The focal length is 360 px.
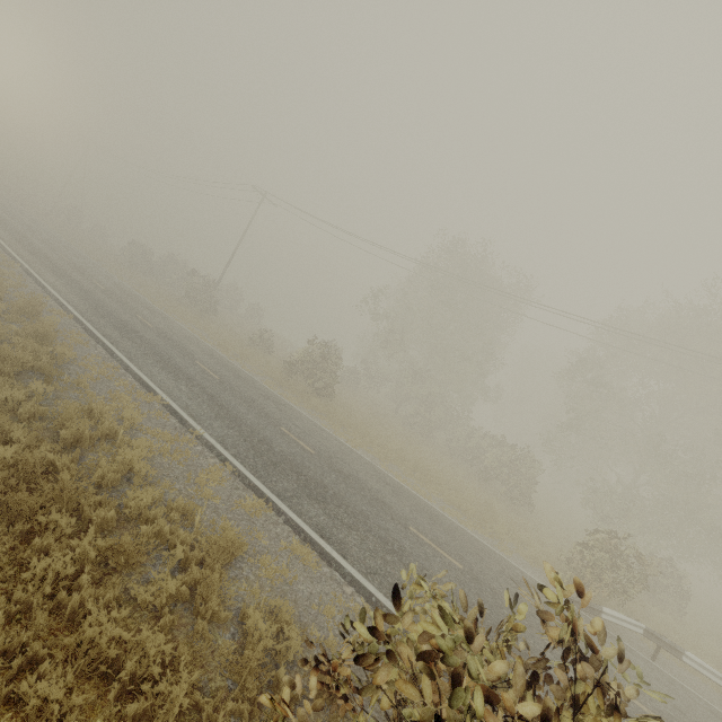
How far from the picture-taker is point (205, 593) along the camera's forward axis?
5398mm

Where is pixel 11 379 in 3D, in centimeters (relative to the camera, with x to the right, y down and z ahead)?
(-819, 44, 847)

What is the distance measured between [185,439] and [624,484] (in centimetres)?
2703

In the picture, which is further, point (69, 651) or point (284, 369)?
point (284, 369)

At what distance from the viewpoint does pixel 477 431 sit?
26.8 metres

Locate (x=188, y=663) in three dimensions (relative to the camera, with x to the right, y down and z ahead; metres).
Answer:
(-2.04, 3.59, 4.28)

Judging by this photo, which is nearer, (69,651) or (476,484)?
(69,651)

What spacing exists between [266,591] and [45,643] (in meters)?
3.00

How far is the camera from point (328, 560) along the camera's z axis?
25.6 feet

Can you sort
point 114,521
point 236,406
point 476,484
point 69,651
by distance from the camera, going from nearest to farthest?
point 69,651 → point 114,521 → point 236,406 → point 476,484

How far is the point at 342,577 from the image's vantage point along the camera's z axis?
7559 millimetres

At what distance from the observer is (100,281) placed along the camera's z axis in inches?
904

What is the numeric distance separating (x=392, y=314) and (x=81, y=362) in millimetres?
20492

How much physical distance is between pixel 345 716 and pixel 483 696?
393 cm

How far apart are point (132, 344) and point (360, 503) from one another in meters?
11.0

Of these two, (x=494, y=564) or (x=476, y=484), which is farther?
(x=476, y=484)

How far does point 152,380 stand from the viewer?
12156 mm

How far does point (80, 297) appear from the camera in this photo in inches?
682

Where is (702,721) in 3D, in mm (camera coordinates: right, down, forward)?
(8271, 8736, 8750)

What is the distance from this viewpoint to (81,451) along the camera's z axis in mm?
7355

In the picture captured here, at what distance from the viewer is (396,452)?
19328mm

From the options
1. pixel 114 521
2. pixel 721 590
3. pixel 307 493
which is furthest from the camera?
pixel 721 590
